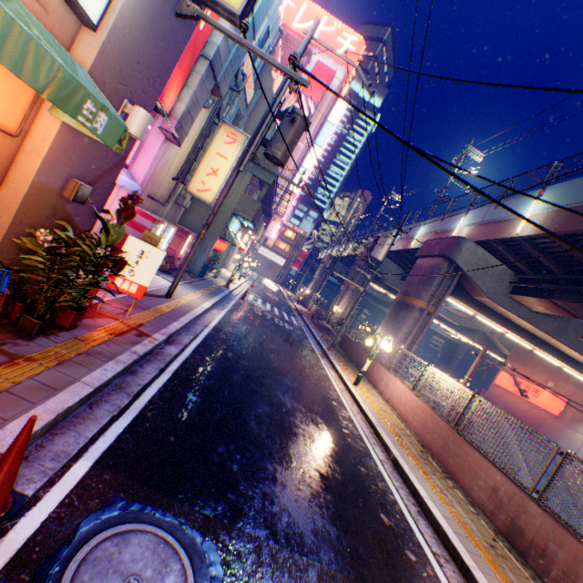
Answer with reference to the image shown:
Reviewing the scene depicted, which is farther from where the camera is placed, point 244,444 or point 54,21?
point 244,444

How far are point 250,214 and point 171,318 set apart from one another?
33.1 feet

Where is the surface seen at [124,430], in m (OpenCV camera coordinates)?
(-2.16, 1.80, 3.77)

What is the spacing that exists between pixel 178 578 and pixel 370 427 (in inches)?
282

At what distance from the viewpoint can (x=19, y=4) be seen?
264cm

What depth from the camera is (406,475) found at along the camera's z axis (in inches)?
259

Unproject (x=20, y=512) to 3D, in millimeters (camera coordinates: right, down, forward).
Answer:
(-2235, 1822, 2404)

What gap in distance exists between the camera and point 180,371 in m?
5.97

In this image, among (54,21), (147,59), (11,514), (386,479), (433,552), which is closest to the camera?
(11,514)

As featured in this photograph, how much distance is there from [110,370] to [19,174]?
2.86 meters

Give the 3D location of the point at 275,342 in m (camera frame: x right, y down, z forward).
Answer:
(-0.69, 2.20, 12.66)

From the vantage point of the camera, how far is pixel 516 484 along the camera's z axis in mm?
6516

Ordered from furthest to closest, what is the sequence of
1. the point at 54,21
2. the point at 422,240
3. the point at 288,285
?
1. the point at 288,285
2. the point at 422,240
3. the point at 54,21

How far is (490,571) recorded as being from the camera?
4.73 meters

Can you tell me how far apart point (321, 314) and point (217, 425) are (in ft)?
83.7

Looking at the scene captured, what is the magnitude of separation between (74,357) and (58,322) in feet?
3.00

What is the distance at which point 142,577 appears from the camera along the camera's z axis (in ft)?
7.97

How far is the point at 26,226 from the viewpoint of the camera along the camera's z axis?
13.0 feet

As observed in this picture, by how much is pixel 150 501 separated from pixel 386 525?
3.87m

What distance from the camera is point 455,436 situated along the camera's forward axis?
326 inches

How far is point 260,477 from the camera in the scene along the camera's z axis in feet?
14.1

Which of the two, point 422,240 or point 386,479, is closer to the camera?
point 386,479

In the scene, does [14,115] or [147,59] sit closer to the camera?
[14,115]
